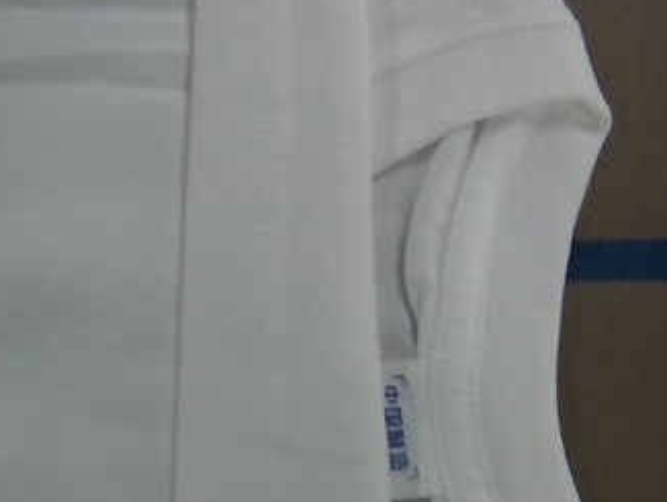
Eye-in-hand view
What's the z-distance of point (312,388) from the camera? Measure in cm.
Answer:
About 20.7 cm from the camera.
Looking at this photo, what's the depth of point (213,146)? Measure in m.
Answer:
Maybe 0.217 m.
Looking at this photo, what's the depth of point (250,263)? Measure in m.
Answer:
Point (250,263) sits about 0.212 m away.
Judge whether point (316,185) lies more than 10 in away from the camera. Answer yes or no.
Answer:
no
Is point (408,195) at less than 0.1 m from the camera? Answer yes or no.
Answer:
no
